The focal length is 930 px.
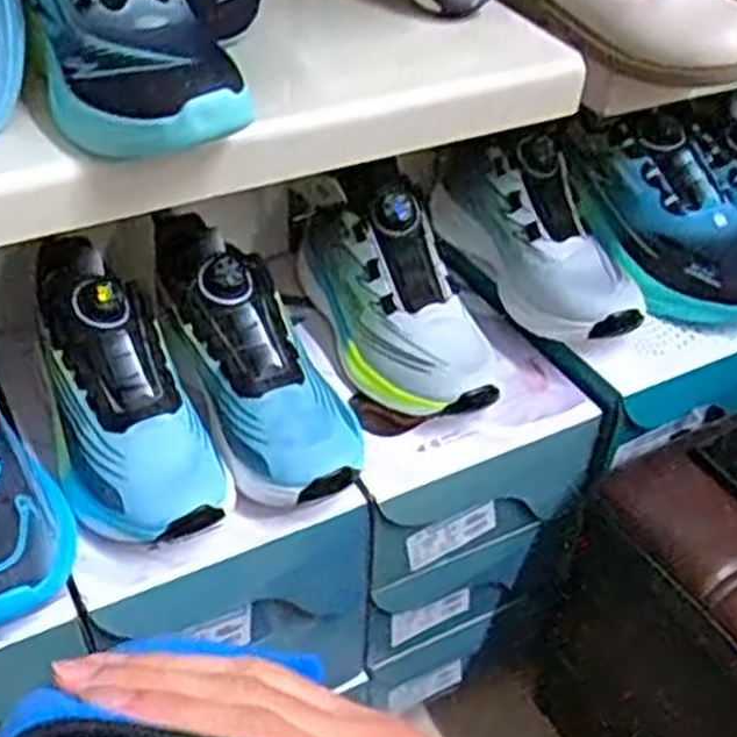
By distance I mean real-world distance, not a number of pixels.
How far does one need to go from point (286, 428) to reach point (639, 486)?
304 millimetres

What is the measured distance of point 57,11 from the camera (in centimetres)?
50.5

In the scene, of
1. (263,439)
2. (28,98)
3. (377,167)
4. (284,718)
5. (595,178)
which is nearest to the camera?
(284,718)

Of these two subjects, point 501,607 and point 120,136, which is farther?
point 501,607

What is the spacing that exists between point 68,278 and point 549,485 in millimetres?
406

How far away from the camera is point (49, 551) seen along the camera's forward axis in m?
0.563

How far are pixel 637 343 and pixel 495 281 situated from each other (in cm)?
13.1

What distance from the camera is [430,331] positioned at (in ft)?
2.283

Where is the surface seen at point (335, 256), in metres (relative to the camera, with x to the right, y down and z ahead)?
(-0.027, -0.091, 0.757)

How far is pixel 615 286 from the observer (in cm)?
72.8

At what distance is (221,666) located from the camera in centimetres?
28.5

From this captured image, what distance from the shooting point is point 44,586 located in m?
0.548

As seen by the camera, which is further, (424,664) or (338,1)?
(424,664)

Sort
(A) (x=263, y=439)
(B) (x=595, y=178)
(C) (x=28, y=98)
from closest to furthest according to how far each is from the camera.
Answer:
(C) (x=28, y=98) < (A) (x=263, y=439) < (B) (x=595, y=178)

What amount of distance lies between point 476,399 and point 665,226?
0.803 ft

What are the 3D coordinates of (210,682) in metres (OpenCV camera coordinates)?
(-0.048, 0.095, 0.274)

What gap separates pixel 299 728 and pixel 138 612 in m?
0.542

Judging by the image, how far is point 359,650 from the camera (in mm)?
793

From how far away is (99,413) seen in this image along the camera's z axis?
618 millimetres

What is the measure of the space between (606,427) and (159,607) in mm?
398

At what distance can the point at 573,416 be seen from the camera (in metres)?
0.732

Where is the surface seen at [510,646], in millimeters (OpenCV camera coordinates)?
(135, 266, 878)

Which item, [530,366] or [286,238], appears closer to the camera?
[530,366]
